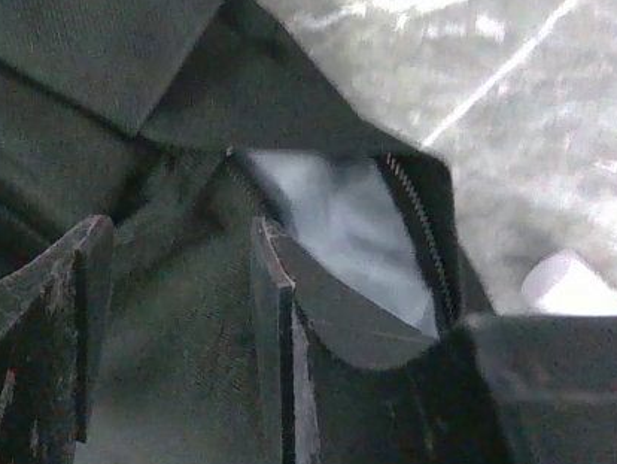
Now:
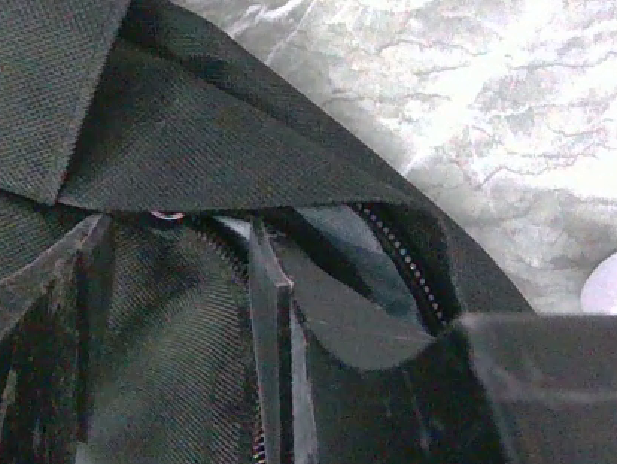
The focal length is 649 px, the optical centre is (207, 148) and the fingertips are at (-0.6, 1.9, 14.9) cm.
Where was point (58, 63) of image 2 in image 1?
[167, 22]
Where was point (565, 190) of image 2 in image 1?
[522, 199]
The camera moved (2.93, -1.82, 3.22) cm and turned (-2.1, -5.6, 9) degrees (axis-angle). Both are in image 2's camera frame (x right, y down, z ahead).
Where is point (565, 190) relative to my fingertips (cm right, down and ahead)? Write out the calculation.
Match in image 1: (522, 199)
Lens distortion: small
Corrected for the turn = (522, 199) rotated by (2.1, 5.6, -9) degrees = (607, 120)
Disparity in y = 120 - 190 = -70 px
Pixels from centre = 120 - 148 = -28 px
Depth = (focal length · move down - pixels from centre · move ahead) / disparity = (649 · (-1.82) - (-28) · 3.22) / (-70) = (-1181.18 - (-90.16)) / (-70) = -1091.02 / (-70) = 15.6 cm
Right of the camera = (x - centre x) · depth / focal length = (565 - 207) · 15.6 / 649 = 8.6 cm
Down from the camera = (y - centre y) · depth / focal length = (190 - 148) · 15.6 / 649 = 1.0 cm
From the fingertips = (right, down, depth) - fingertips = (8.6, 1.0, 15.6) - (-0.6, 1.9, 14.9) = (9.2, -0.9, 0.7) cm
If I closed now, would that point be between the fingertips? no
